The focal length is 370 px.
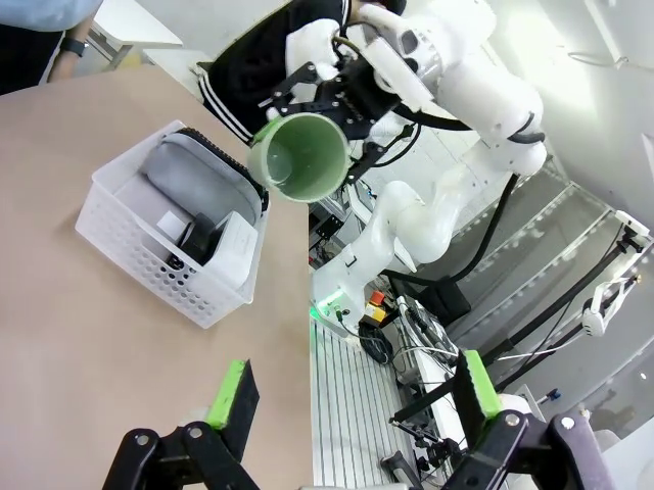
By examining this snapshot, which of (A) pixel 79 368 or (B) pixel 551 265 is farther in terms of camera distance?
(B) pixel 551 265

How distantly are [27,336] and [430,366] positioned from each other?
1151 mm

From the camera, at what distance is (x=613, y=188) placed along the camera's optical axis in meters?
2.89

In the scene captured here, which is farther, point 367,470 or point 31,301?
point 367,470

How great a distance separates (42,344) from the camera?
0.27 meters

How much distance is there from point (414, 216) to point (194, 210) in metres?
0.52

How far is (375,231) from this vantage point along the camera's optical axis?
96.8 cm

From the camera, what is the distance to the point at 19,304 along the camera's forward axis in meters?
0.27

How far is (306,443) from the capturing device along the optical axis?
0.45 meters

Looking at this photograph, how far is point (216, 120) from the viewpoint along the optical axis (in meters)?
1.05

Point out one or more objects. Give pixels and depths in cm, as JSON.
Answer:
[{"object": "grey pouch", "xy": [195, 179], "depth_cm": 52.8}]

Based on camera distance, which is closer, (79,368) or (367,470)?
(79,368)

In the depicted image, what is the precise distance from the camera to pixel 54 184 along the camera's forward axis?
15.60 inches

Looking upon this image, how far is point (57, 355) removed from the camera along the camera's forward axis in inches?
10.99

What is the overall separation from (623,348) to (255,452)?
130.96 inches

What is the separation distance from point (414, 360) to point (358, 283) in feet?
1.15

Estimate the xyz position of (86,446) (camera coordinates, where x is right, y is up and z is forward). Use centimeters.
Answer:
(-19.9, -16.6, 24.3)

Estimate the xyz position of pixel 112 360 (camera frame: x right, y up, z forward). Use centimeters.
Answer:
(-20.9, -10.9, 32.5)
